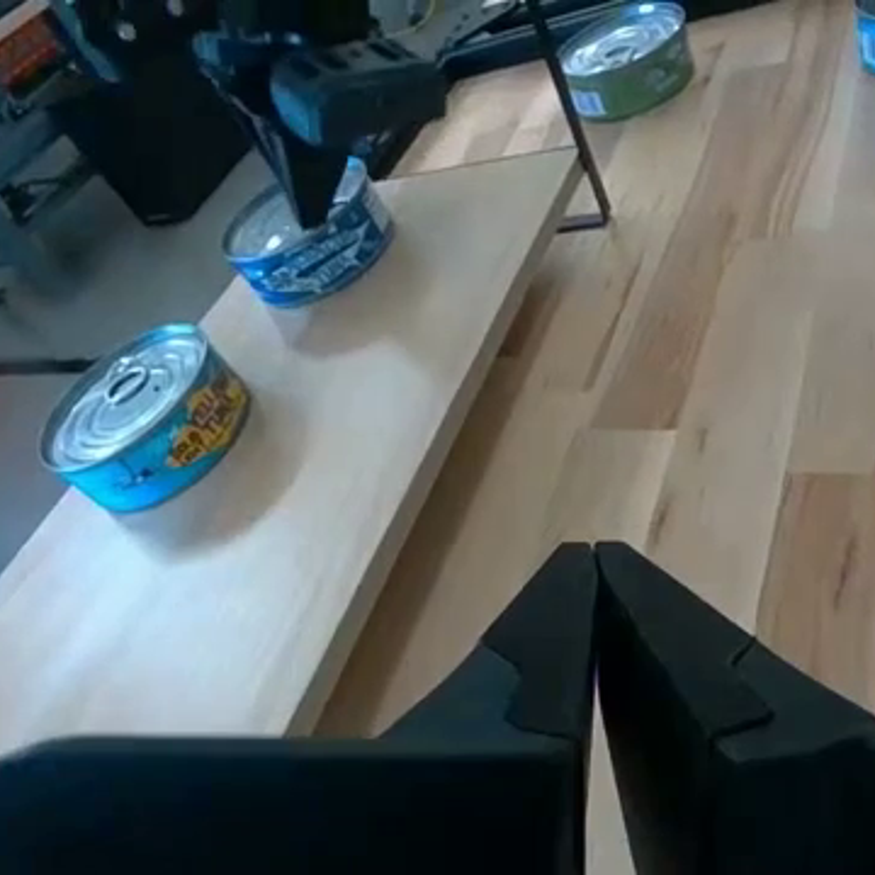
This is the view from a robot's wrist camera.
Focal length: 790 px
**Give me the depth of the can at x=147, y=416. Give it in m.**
It's 0.321 m away.

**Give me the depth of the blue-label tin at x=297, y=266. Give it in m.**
It's 0.388 m away.

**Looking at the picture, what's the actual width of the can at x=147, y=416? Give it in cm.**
Something like 7.7 cm.

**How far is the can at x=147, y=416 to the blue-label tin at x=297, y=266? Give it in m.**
About 0.110 m apart.

